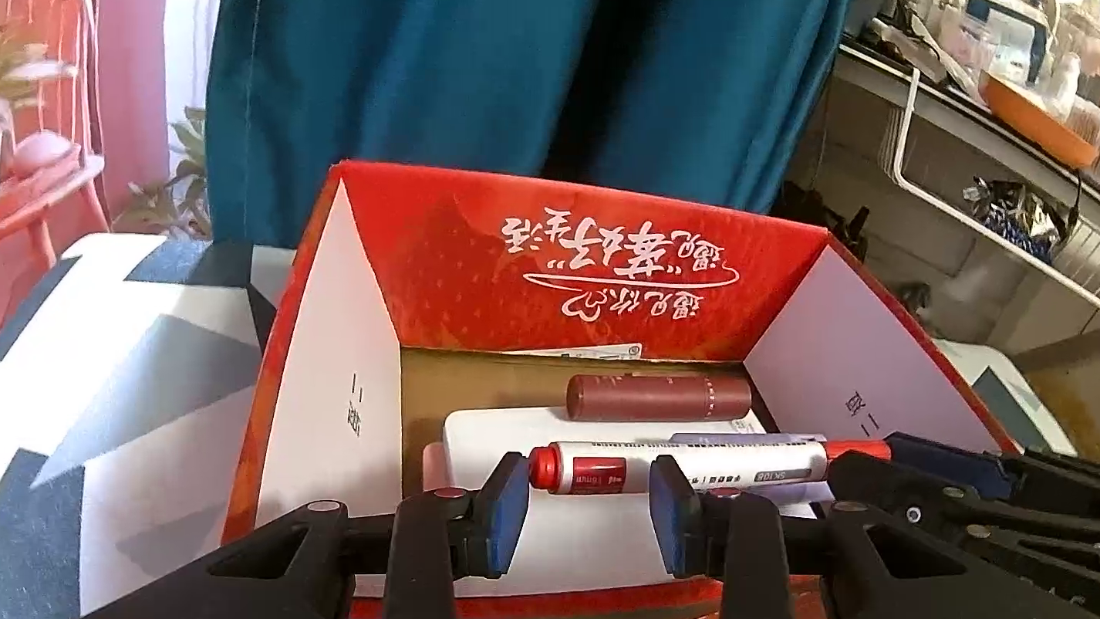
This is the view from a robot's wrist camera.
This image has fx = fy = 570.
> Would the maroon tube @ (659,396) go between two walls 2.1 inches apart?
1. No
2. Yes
2
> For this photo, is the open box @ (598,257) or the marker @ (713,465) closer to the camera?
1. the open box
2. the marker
2
